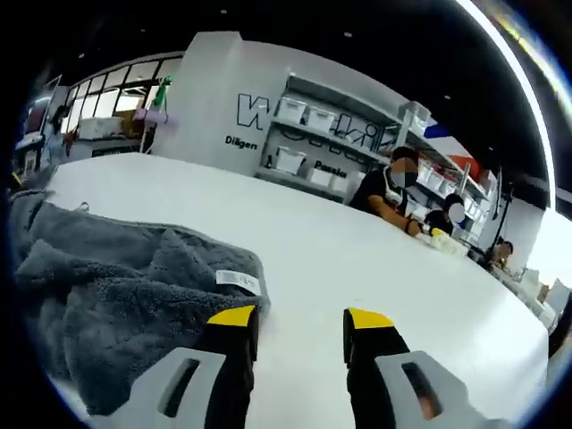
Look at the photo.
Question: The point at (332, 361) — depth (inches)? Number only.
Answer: 5

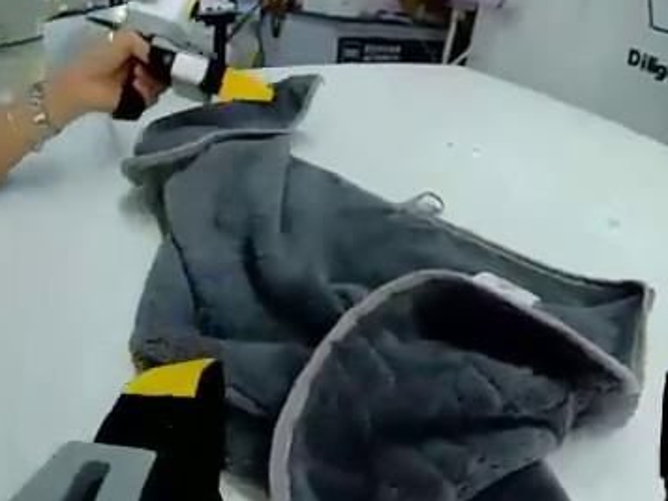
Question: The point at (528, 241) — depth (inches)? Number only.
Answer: 12

